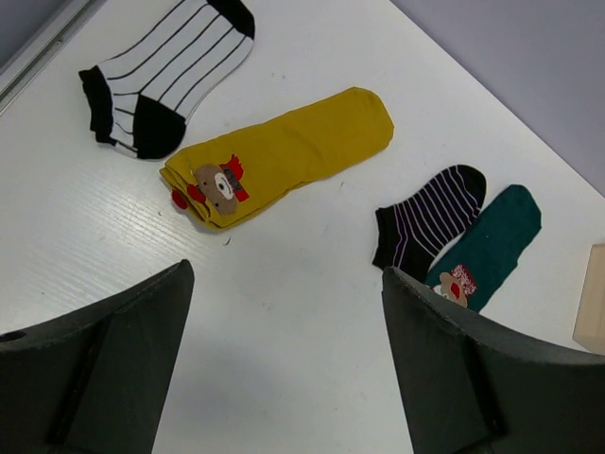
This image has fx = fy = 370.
Distance from the fingertips to the green sock seen at column 475, row 267: 0.399 metres.
